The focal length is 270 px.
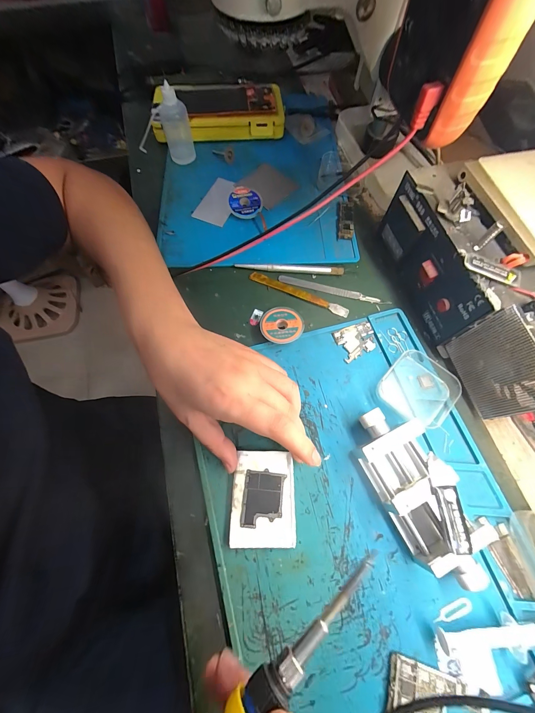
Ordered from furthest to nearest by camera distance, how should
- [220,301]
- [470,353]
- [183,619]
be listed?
[220,301]
[470,353]
[183,619]

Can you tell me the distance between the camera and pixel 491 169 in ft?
0.78

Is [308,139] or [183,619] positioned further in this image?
[308,139]

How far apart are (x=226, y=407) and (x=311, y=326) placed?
14.7cm

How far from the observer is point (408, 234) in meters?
0.28

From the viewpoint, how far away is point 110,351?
1.12 m

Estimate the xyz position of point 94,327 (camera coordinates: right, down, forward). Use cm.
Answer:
(-71.4, -11.8, 112.2)

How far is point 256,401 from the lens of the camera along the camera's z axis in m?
0.20

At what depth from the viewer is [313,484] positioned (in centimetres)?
24.0

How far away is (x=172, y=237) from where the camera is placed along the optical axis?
0.34 metres

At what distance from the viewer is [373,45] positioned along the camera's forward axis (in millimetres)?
265

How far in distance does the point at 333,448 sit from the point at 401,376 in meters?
0.10

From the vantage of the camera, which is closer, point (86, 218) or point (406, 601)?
point (406, 601)

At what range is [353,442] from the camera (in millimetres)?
252

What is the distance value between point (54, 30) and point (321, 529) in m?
1.21

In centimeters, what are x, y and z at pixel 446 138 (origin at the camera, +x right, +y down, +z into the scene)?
(13.1, -15.9, 19.9)

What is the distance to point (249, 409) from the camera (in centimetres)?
19.5

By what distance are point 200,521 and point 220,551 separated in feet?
0.09

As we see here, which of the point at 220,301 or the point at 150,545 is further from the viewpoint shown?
the point at 150,545

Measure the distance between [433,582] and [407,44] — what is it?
397 millimetres

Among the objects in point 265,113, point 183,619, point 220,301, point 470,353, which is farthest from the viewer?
point 265,113

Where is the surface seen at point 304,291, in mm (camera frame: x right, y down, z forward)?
(42, -74, 313)

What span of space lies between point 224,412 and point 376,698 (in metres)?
0.23
